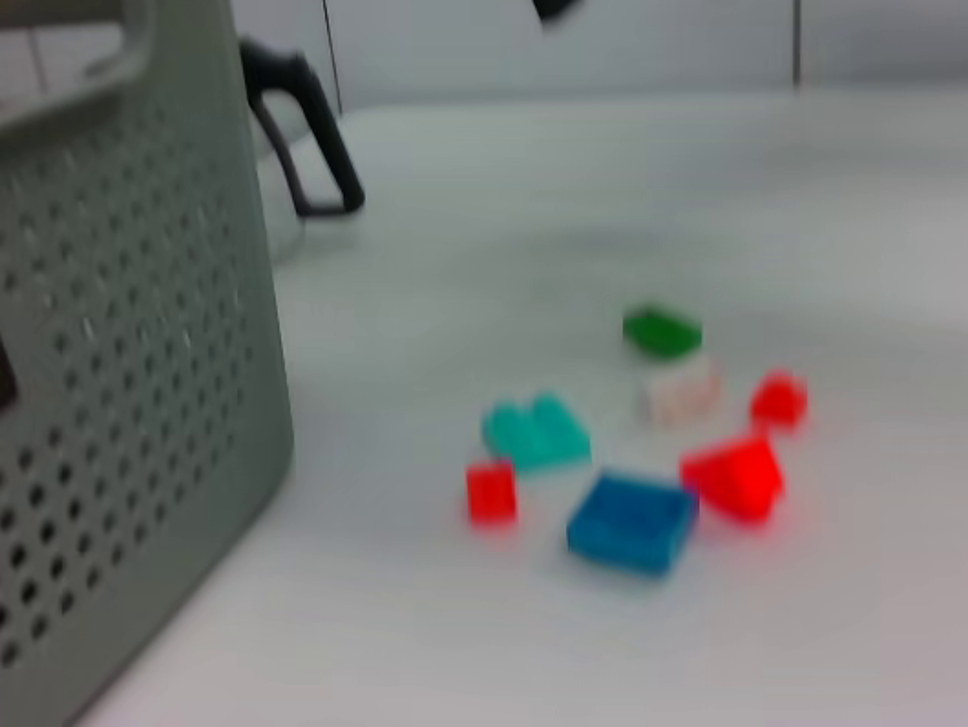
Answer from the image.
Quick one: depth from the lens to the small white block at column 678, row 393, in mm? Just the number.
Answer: 405
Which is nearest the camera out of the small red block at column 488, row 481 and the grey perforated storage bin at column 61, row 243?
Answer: grey perforated storage bin
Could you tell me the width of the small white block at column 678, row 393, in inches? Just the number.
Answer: 0.9
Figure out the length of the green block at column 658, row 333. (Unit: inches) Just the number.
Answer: 1.3
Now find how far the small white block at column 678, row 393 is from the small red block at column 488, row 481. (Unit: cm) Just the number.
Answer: 8.8
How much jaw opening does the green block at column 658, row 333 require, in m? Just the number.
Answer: 0.020
